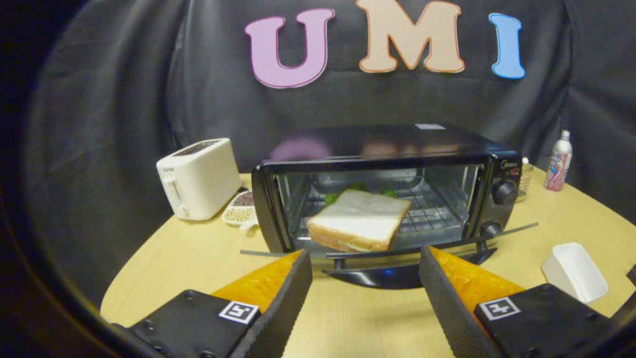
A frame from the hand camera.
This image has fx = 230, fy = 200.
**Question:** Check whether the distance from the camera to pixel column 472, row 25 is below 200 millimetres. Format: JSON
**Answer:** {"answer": false}

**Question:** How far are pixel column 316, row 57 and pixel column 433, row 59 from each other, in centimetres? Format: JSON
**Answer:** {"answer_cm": 37.9}

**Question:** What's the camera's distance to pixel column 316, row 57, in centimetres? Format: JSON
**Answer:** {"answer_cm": 64.1}

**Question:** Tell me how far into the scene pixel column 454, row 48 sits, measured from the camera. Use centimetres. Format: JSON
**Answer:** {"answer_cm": 54.6}

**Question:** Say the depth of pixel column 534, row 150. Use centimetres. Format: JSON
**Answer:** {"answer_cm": 63.7}

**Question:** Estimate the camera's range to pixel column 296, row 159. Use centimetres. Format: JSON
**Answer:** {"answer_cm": 25.4}

